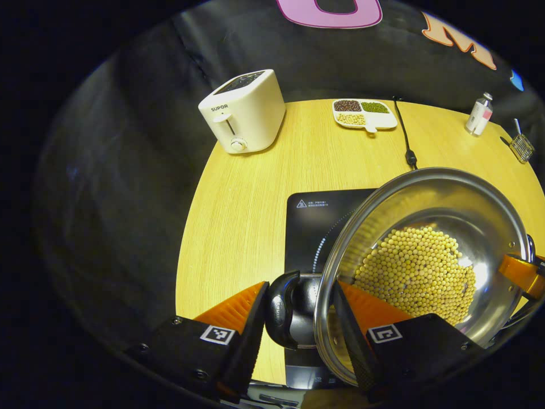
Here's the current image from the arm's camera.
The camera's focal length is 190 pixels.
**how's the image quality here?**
it's a fisheye view with dark edges, but the table area is well lit and fairly clear.

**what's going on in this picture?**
a gripper with orange and black fingers is at the black handle of a shiny metal pan full of round yellow beans, on a light wood table with a white toaster and a small divided dish.

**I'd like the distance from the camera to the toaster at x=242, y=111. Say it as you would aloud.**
eleven inches

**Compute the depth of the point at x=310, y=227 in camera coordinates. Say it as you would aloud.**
nine inches

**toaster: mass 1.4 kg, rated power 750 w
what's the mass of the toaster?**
1.4 kg

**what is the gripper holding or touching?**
the black handle of the metal pan

